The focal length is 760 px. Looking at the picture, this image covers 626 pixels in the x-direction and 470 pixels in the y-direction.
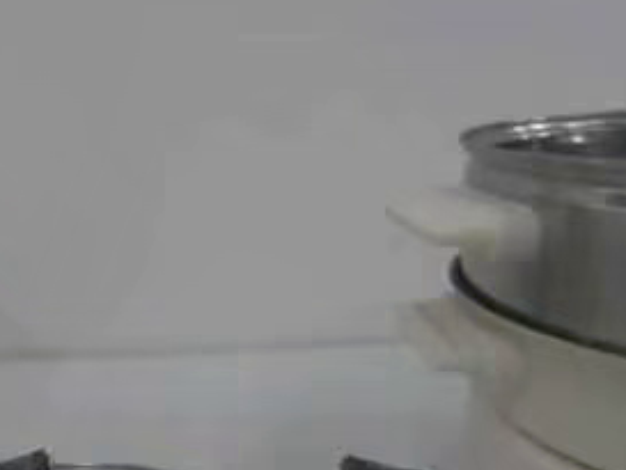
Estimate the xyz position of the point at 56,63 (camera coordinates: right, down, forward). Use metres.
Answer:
(-0.223, -0.150, 0.637)

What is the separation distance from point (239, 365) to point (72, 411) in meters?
0.15

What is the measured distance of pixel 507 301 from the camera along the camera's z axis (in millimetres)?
370

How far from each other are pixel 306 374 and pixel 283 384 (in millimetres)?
27

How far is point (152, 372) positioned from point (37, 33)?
31.3 centimetres

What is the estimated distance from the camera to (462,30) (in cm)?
67.7

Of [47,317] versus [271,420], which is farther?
[47,317]

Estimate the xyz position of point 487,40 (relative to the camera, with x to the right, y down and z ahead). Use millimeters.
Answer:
(141, -162, 682)

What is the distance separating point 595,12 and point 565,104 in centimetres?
7.5

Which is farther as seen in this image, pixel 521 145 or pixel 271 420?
pixel 271 420

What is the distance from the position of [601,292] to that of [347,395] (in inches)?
12.55

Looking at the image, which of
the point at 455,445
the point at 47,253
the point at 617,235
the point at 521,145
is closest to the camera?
the point at 617,235

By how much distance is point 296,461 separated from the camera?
1.706 feet

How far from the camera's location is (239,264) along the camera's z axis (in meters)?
0.70

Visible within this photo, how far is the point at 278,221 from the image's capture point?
692 mm

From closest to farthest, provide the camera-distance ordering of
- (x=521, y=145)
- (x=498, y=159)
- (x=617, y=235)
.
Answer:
1. (x=617, y=235)
2. (x=498, y=159)
3. (x=521, y=145)

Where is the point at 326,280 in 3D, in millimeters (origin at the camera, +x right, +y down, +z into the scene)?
(10, 43, 710)

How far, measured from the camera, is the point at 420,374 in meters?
0.65

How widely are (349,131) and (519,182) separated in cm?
34.2

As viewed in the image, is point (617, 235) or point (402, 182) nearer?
point (617, 235)

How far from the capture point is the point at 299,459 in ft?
1.72

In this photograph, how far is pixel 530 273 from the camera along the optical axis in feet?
1.15

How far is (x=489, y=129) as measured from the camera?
0.49 m
